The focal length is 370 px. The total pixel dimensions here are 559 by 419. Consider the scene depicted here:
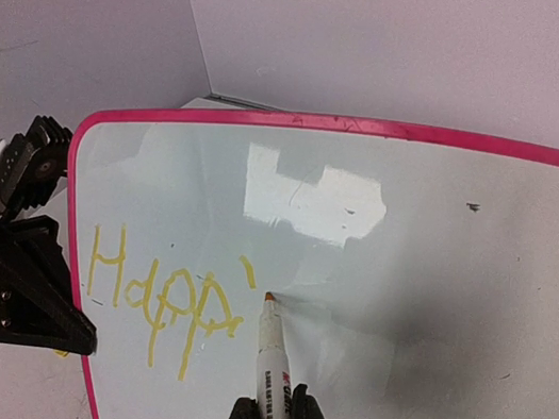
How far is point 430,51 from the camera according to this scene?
0.435 meters

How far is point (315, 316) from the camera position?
0.451 ft

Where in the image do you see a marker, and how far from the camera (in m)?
(272, 371), 0.099 m

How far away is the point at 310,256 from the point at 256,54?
1.970 feet

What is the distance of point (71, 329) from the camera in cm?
17.9

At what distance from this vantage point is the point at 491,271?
114 mm

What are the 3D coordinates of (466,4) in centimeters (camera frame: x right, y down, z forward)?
(22.5, -24.9, 35.7)

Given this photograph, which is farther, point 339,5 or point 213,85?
point 213,85

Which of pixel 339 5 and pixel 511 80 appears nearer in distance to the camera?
pixel 511 80

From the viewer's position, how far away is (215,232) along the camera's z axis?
0.483ft

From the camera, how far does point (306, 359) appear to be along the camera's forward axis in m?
0.141

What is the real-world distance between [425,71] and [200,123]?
0.425m

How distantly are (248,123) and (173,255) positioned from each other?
0.066 meters

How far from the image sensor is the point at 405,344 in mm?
127

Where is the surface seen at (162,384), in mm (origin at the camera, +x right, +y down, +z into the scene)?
(-61, 91, 170)

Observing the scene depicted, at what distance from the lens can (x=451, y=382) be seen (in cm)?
12.2

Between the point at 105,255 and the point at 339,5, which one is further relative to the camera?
the point at 339,5

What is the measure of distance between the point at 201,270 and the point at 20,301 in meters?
0.134
